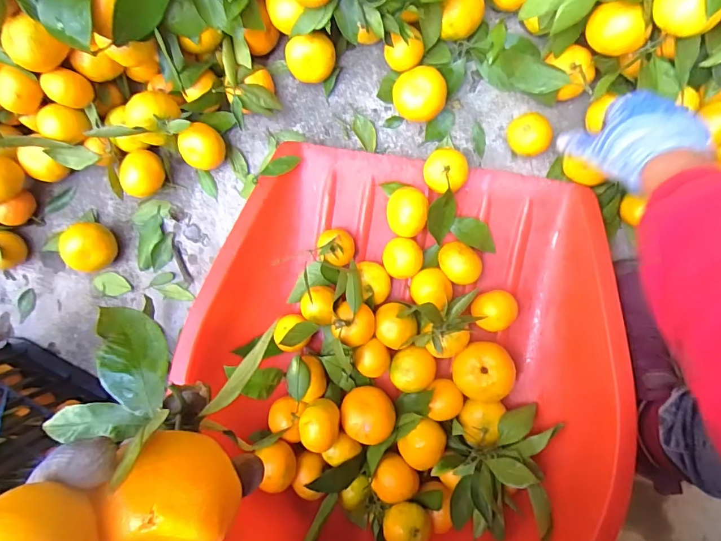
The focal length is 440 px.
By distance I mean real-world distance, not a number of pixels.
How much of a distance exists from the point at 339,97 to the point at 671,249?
0.406 meters

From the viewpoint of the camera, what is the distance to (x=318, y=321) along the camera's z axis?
52.8cm

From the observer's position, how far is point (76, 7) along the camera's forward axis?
0.422 metres

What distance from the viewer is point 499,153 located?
1.773 feet

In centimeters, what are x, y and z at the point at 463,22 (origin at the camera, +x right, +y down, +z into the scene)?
(11.5, -27.5, 48.7)

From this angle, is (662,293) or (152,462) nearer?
(152,462)

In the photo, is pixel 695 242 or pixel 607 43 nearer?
pixel 695 242

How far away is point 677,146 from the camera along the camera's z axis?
1.139 feet

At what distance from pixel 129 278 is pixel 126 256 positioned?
0.102 ft

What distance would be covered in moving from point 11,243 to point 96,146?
19.2 cm

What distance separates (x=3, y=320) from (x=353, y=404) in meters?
0.534

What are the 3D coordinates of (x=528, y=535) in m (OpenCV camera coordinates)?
(0.180, 0.283, 0.469)

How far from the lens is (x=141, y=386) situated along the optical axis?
8.67 inches

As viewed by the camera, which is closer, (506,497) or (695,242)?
(695,242)

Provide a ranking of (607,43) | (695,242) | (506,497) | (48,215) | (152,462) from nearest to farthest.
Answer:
1. (152,462)
2. (695,242)
3. (607,43)
4. (506,497)
5. (48,215)

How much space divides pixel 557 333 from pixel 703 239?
0.819 feet

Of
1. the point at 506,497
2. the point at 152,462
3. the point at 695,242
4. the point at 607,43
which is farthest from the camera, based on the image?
the point at 506,497

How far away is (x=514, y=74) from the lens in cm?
48.4

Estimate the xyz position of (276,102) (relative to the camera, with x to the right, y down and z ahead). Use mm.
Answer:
(-101, -204, 531)

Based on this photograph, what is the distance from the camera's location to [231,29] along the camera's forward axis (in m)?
0.480

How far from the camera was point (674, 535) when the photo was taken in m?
0.554

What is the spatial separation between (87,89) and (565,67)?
556mm

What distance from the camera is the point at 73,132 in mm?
561
